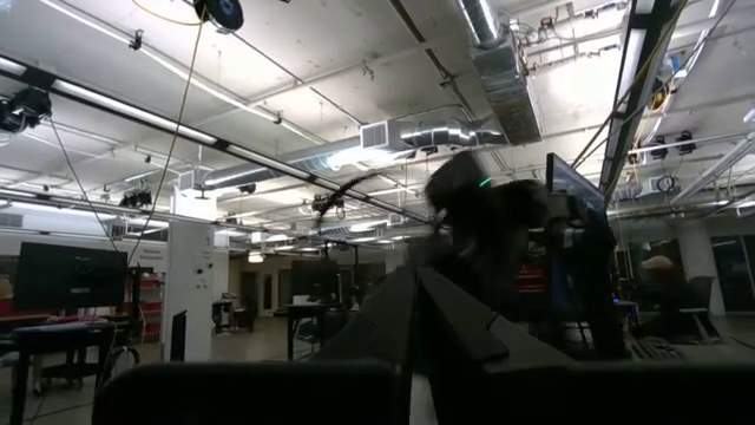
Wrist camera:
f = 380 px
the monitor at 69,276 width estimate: 32 centimeters
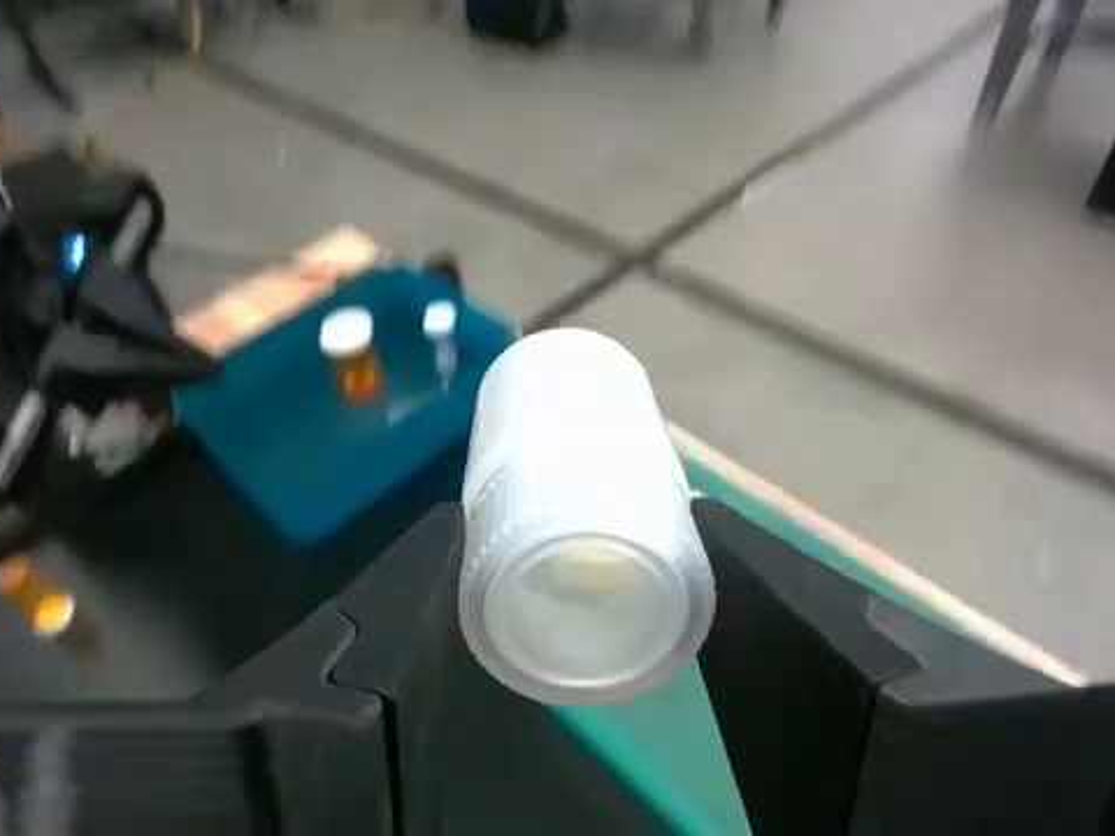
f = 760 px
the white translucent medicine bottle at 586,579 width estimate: 3 centimeters
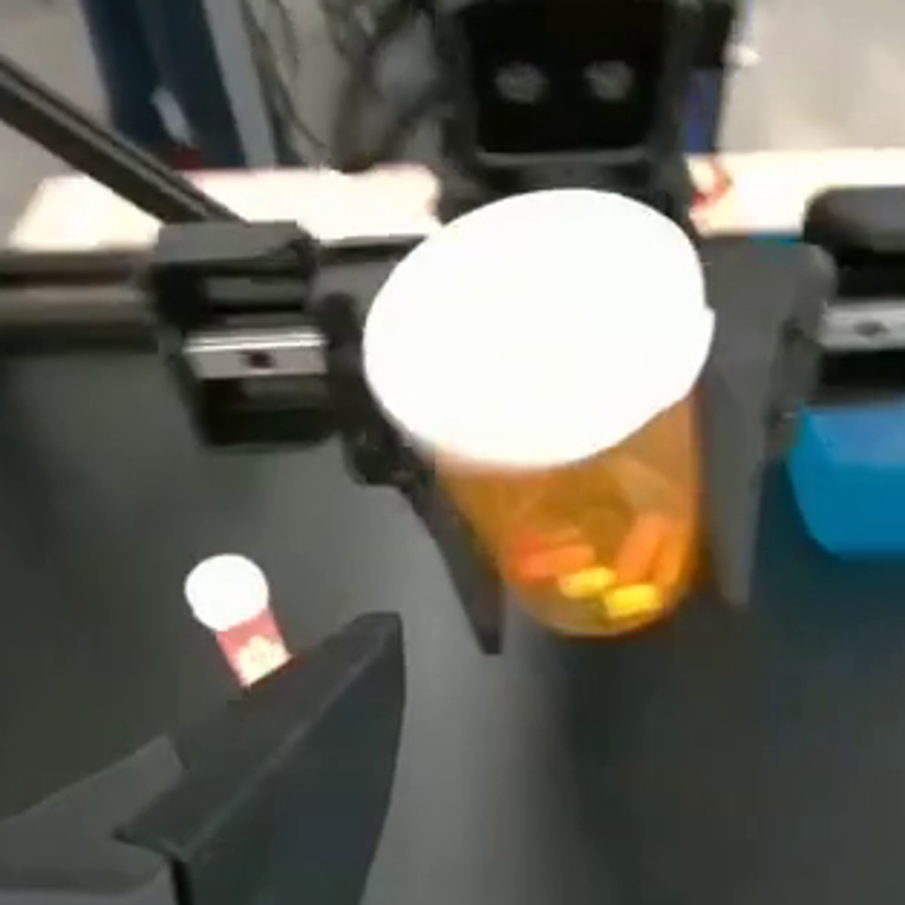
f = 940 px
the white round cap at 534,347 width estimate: 5 centimeters
